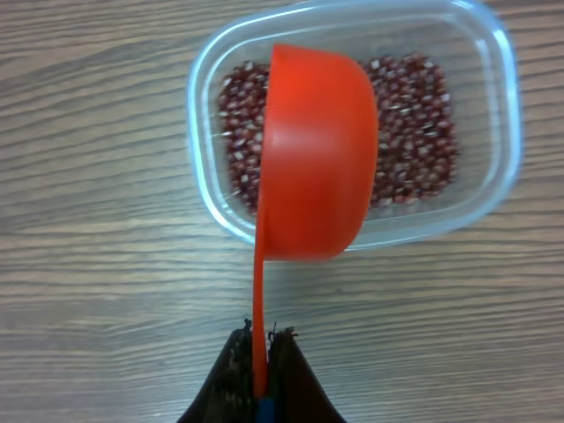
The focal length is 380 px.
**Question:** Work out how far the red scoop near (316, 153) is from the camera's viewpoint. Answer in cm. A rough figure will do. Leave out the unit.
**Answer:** 9

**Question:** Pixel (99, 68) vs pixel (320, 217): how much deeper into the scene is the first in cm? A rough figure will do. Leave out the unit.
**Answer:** 16

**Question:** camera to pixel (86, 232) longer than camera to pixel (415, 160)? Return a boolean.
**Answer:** true

